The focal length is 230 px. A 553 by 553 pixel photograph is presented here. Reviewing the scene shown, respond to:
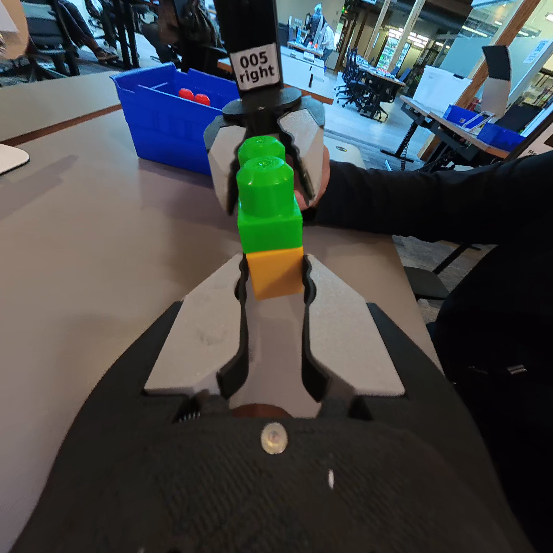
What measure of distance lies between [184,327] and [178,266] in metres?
0.186

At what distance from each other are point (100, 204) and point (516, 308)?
53.0 centimetres

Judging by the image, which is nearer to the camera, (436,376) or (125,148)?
(436,376)

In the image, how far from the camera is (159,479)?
0.144 ft

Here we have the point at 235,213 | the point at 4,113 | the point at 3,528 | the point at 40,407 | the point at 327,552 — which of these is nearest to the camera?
the point at 327,552

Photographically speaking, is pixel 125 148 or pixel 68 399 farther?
pixel 125 148

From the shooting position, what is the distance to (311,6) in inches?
195.76

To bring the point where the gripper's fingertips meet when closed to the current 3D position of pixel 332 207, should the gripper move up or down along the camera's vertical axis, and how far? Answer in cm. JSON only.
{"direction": "up", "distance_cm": 8.9}

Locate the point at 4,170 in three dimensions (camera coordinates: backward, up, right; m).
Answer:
(-0.280, 0.128, -0.329)

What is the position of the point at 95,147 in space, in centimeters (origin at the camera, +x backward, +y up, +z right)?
(-37.0, 20.5, -28.8)

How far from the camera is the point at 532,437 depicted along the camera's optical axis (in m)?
0.249

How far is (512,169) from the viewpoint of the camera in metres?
0.320

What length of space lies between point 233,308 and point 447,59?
6891mm

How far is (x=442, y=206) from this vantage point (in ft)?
1.196

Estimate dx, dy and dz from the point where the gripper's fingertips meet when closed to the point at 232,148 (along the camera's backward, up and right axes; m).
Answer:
(-0.014, 0.077, -0.032)

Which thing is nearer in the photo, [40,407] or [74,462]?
[74,462]

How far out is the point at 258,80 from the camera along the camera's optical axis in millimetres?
214

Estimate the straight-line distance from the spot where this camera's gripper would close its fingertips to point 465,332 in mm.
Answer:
352

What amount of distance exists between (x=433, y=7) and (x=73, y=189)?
7954 mm

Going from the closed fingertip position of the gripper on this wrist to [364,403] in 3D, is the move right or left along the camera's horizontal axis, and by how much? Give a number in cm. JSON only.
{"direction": "right", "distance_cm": 2.3}

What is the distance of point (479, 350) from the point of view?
31.5 cm

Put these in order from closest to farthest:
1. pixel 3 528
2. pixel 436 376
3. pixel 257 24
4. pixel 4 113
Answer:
pixel 436 376
pixel 3 528
pixel 257 24
pixel 4 113

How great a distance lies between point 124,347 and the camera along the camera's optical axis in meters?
0.183

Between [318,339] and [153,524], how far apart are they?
5.6 cm

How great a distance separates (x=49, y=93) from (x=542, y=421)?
3.029 ft

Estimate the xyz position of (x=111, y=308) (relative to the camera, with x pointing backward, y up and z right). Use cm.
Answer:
(-20.1, -2.8, -14.4)

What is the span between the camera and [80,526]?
3.9 cm
